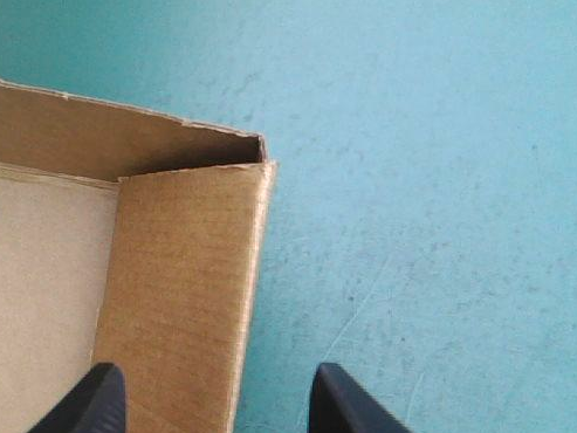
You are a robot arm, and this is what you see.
[request] How close are the fingertips to the box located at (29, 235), distance-wise, in inches?
[reply] My estimate: 7.9 inches.
